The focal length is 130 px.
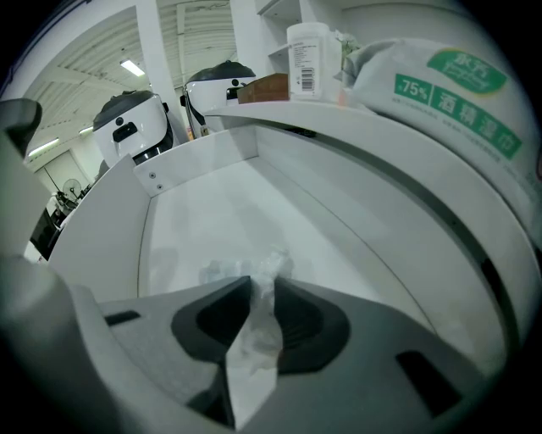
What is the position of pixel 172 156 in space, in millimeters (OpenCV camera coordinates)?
(-192, -124, 214)

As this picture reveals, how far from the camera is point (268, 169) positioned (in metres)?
0.258

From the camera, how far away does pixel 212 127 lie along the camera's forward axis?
1.213 feet

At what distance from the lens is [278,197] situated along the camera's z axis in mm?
200

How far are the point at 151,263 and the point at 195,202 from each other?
122 millimetres

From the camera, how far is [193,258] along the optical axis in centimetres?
14.3

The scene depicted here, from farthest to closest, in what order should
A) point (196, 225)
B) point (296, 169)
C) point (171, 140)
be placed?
point (171, 140), point (296, 169), point (196, 225)

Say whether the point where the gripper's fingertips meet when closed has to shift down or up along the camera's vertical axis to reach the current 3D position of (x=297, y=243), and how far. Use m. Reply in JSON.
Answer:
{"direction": "up", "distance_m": 0.022}

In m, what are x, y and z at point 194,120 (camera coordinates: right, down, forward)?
(-0.555, -0.744, 0.776)

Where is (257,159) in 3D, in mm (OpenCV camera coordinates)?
(-22, -138, 293)

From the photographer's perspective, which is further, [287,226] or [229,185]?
[229,185]

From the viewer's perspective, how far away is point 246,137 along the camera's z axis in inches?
10.41

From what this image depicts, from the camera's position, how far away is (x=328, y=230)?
150mm

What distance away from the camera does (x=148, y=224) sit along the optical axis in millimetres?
188

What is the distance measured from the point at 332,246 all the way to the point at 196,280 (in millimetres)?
162

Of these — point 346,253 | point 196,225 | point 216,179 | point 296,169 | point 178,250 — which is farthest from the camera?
point 216,179

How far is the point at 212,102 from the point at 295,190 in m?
0.922

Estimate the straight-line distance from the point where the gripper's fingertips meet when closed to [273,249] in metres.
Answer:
0.042

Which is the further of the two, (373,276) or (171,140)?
(171,140)

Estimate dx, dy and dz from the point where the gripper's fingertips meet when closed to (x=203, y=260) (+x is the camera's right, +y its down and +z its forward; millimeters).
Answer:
(-68, 0, 33)

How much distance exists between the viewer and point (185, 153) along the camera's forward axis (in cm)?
22.3

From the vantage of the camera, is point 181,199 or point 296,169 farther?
point 181,199

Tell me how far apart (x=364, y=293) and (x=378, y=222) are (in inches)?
2.88

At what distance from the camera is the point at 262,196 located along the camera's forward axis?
20.4 centimetres

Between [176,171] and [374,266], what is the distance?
0.373 m

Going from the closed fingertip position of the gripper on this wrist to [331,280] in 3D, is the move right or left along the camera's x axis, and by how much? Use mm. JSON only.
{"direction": "right", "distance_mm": 73}

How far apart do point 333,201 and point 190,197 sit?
0.792 feet
